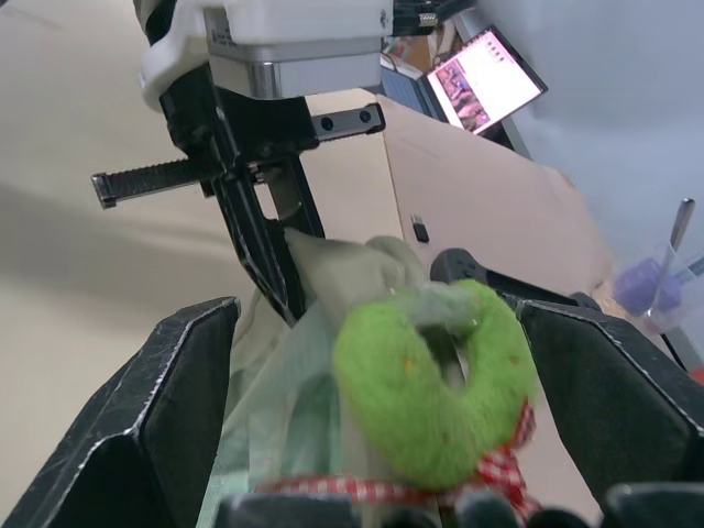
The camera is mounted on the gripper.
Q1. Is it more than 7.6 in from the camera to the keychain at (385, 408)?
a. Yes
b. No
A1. b

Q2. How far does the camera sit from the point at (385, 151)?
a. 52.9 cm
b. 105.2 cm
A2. a

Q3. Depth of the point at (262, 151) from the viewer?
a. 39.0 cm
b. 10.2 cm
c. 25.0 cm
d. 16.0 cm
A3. d

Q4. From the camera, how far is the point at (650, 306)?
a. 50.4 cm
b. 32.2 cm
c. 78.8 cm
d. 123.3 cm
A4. a

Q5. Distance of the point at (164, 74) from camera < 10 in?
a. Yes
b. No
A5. a

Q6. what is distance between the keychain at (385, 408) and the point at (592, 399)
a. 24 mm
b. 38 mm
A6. b

